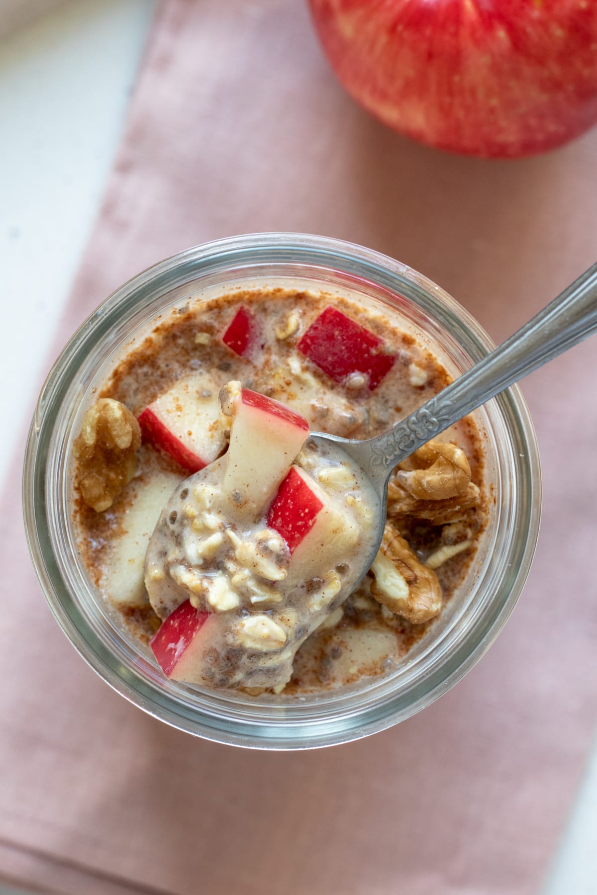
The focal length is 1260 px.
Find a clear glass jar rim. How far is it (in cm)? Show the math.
Location: (191, 272)
Edges: (267, 236), (270, 745)
Apparent size = sqrt((270 - 267)^2 + (745 - 236)^2) = 509 px
Real size ≈ 10.8 cm
Depth = focal length * real size / apparent size = 1260 * 10.8 / 509 = 26.7 cm
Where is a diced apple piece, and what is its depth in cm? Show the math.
Location: (136, 538)
Edges: (115, 604), (159, 472)
Apparent size = sqrt((159 - 115)^2 + (604 - 472)^2) = 139 px
Real size ≈ 3.0 cm
Depth = focal length * real size / apparent size = 1260 * 3.0 / 139 = 27.2 cm
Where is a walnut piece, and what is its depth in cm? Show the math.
Location: (106, 452)
Edges: (97, 512), (114, 400)
Apparent size = sqrt((114 - 97)^2 + (512 - 400)^2) = 113 px
Real size ≈ 2.4 cm
Depth = focal length * real size / apparent size = 1260 * 2.4 / 113 = 26.8 cm
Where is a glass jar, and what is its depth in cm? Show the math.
Location: (442, 635)
Edges: (138, 277), (421, 706)
Apparent size = sqrt((421 - 138)^2 + (706 - 277)^2) = 514 px
Real size ≈ 11.1 cm
Depth = focal length * real size / apparent size = 1260 * 11.1 / 514 = 27.2 cm
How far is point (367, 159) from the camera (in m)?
0.308
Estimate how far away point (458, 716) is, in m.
0.311
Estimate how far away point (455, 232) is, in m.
0.307
